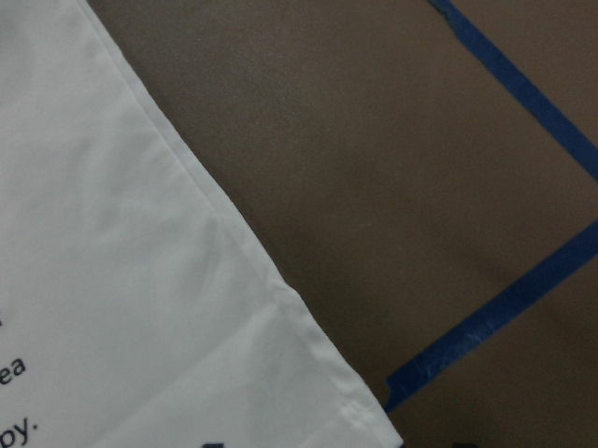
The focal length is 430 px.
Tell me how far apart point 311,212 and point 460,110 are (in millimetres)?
77

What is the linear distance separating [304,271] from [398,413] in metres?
0.06

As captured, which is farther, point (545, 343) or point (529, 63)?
point (529, 63)

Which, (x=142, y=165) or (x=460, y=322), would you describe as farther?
(x=142, y=165)

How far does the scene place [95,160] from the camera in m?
0.20

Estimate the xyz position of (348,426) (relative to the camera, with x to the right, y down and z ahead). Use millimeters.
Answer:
(18, 74, 157)

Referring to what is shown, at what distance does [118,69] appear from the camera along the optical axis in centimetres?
21.0

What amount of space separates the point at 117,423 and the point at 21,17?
0.685 feet

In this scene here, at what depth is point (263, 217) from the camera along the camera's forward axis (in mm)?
182

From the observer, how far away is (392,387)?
16.0 centimetres

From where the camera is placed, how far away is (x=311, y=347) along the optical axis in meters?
0.17

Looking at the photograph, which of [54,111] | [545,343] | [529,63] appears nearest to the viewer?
[545,343]

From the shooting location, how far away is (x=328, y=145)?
0.615ft

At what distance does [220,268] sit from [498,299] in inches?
4.29

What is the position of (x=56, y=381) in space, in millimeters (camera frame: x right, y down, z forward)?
(-97, 64, 172)

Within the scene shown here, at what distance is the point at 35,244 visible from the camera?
0.619 ft

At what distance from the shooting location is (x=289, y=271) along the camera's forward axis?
17.5 centimetres

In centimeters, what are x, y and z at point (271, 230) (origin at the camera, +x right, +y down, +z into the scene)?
(-1.2, 0.3, 18.0)

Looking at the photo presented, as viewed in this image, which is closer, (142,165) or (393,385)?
(393,385)

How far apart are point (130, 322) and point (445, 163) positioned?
0.14m

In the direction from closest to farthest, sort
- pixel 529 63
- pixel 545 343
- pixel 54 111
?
pixel 545 343 < pixel 529 63 < pixel 54 111

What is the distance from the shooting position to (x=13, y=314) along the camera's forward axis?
0.590 feet

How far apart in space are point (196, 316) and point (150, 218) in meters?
0.05
